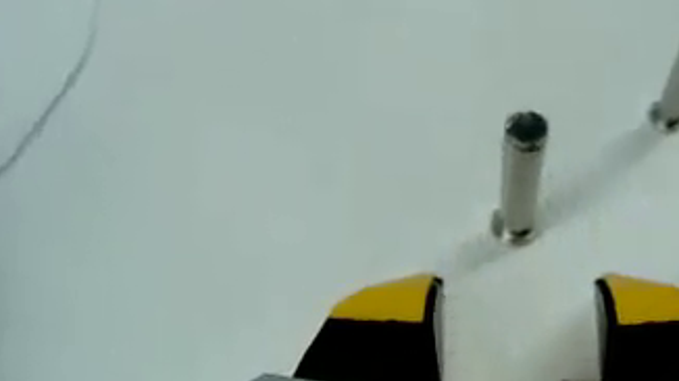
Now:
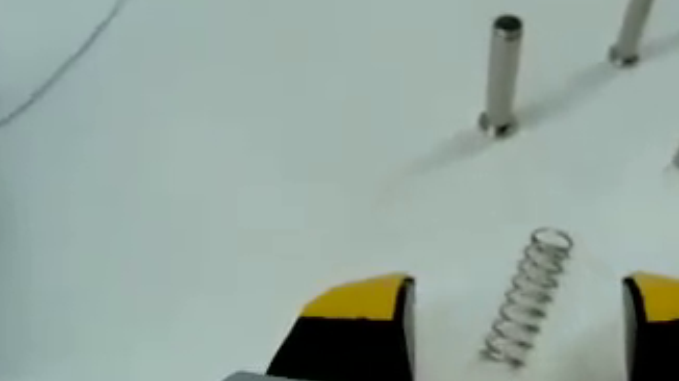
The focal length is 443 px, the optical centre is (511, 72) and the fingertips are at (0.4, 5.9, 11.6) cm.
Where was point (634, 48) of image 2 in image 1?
out of view
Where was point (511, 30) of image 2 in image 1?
[530, 139]
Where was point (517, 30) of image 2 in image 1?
[538, 138]
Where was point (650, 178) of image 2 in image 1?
out of view
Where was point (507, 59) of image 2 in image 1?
[524, 171]
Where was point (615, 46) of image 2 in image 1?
[657, 105]
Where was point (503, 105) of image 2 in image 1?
[520, 213]
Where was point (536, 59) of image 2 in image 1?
[561, 138]
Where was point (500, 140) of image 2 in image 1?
[519, 247]
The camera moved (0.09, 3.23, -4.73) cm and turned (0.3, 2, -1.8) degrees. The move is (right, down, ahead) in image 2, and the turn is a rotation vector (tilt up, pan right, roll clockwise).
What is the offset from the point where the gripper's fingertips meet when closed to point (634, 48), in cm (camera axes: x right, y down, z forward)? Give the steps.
Same point in image 1: out of view, so can't triangulate
Depth ≈ 23.1 cm
Right of the camera ≈ 6.6 cm
Down from the camera ≈ -1.2 cm
Offset = (right, down, depth) - fingertips = (6.6, -1.2, 23.1) - (0.4, 5.9, 11.6) = (6.2, -7.1, 11.5) cm
Between the fingers? no
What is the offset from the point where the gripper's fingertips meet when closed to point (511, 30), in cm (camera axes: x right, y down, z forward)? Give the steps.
Same point in image 1: (530, 139)
Lens distortion: small
With the camera's turn undone = (530, 139) rotated by (-0.3, -2, 1.8) degrees = (512, 142)
Parallax in y = 142 - 30 = 112 px
Pixels from centre = 142 - 72 = 70 px
Depth = (focal length * move down - pixels from centre * move ahead) / parallax = (443 * 3.23 - 70 * (-4.73)) / 112 = (1430.89 - (-331.1)) / 112 = 1761.99 / 112 = 15.7 cm
Right of the camera = (x - centre x) * depth / focal length = (511 - 511) * 15.7 / 443 = 0.0 cm
Down from the camera = (y - centre y) * depth / focal length = (30 - 72) * 15.7 / 443 = -1.5 cm
Offset = (right, down, depth) - fingertips = (0.0, -1.5, 15.7) - (0.4, 5.9, 11.6) = (-0.4, -7.4, 4.1) cm
Between the fingers? no
